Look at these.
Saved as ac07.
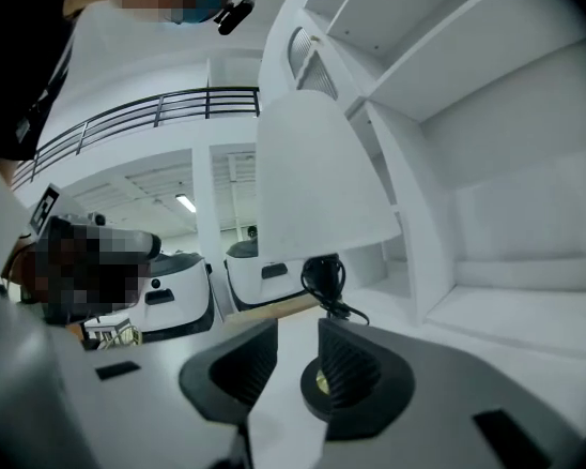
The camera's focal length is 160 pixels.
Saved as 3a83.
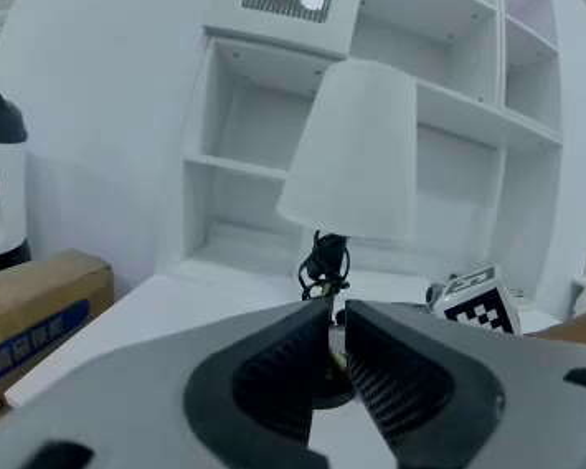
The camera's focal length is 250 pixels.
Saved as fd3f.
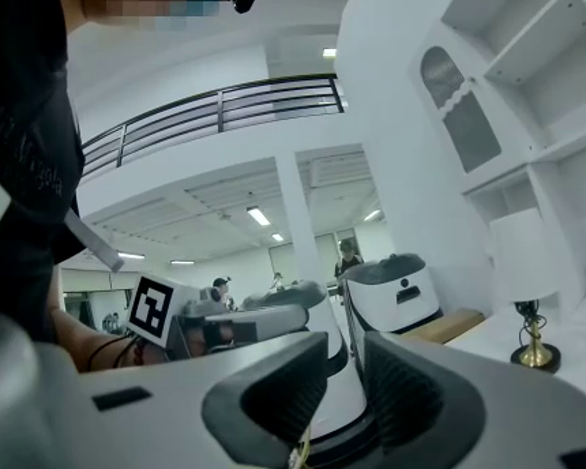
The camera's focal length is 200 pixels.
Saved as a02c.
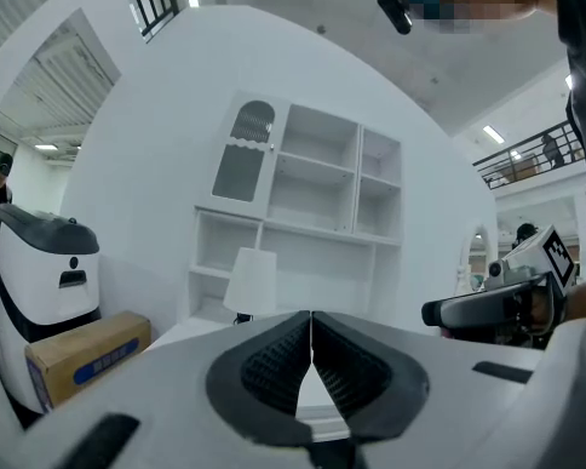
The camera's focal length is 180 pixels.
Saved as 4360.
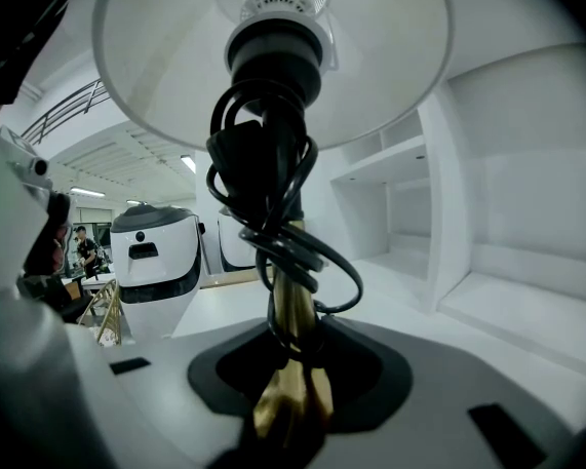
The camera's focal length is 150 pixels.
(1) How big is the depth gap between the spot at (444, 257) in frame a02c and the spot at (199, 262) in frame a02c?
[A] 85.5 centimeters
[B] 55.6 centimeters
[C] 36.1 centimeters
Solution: C
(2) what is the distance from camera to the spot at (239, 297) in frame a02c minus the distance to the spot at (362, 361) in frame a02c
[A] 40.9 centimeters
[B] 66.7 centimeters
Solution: A
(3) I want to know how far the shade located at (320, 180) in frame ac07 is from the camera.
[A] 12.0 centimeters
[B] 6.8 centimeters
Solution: A
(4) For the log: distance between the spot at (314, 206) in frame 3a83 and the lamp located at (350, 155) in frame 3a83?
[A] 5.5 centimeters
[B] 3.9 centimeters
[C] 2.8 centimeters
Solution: A
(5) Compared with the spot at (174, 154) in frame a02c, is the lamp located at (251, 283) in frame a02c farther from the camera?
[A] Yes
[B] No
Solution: B
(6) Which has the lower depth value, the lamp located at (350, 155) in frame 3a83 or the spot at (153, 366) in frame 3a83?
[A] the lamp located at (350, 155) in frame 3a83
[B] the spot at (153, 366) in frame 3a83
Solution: B
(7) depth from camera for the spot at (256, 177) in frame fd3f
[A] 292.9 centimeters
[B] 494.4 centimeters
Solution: A
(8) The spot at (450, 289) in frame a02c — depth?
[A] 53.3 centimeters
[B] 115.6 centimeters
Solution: B
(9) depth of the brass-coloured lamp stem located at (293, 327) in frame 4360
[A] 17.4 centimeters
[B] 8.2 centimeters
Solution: B
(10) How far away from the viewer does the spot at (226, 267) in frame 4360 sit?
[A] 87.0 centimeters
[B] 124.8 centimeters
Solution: A
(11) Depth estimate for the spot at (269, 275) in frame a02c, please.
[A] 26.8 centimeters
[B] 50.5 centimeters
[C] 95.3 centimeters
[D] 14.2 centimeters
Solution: B
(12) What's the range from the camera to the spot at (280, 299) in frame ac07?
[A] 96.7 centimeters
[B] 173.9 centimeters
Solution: A
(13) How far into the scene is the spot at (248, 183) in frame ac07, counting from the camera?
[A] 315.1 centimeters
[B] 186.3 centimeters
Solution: A
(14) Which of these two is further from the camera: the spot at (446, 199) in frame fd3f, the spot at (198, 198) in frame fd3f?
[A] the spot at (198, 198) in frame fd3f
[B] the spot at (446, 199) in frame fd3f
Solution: A
